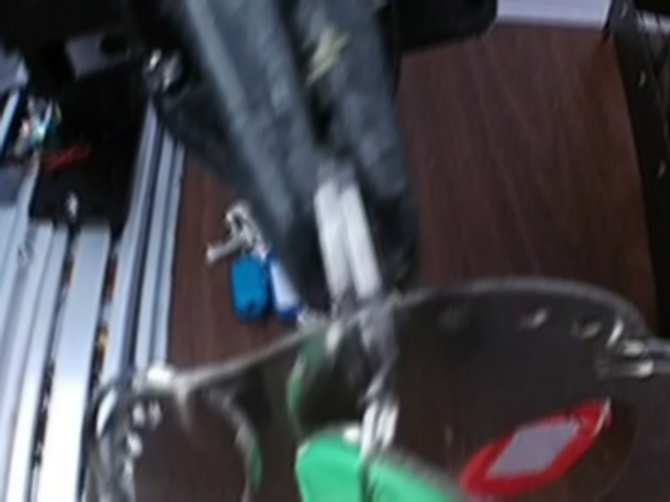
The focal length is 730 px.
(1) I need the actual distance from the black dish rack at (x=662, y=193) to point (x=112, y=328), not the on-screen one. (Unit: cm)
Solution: Approximately 36.5 centimetres
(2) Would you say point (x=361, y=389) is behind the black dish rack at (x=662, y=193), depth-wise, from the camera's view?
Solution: No
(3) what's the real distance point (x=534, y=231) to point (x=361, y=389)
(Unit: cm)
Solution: Approximately 43.7 centimetres
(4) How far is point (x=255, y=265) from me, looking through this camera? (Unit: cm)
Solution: Approximately 45.4 centimetres
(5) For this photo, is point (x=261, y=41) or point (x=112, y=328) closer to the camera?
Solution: Point (x=261, y=41)
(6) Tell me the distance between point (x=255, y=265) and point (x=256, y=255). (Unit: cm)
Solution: Approximately 0.8 centimetres
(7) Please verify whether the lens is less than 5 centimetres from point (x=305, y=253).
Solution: No
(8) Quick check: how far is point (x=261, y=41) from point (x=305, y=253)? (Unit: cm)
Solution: Approximately 2.2 centimetres
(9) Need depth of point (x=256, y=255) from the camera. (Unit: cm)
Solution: Approximately 45.9 centimetres
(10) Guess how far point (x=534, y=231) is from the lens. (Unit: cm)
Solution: Approximately 49.1 centimetres
